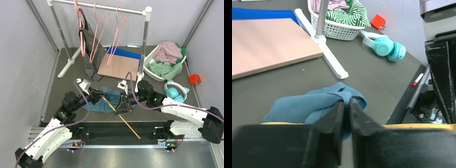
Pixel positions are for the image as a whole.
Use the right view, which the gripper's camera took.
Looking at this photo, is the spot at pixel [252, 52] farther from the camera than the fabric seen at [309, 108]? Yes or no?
yes
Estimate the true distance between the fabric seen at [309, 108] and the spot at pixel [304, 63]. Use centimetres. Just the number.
31.6
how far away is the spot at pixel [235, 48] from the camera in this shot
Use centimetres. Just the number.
35.2
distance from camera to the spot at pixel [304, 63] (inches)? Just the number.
17.5
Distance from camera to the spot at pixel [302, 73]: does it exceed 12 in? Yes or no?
yes
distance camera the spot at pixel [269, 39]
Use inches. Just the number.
16.3
